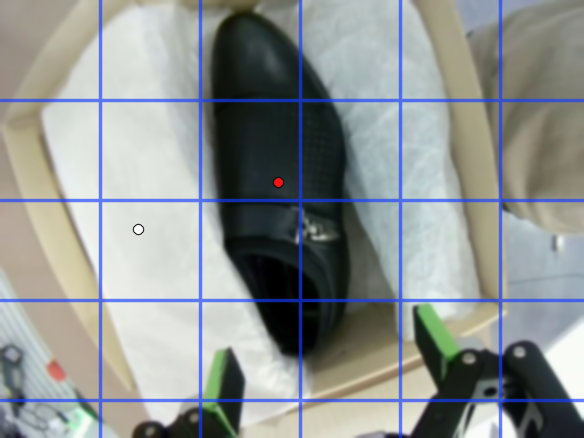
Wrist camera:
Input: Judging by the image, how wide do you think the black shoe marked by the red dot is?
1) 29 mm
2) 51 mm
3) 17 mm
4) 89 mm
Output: 4)
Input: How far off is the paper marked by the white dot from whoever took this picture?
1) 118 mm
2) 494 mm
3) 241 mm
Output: 3)
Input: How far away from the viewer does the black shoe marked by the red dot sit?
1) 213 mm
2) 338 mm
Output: 1)
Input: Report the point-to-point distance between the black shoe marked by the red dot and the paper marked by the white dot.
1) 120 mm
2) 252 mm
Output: 1)
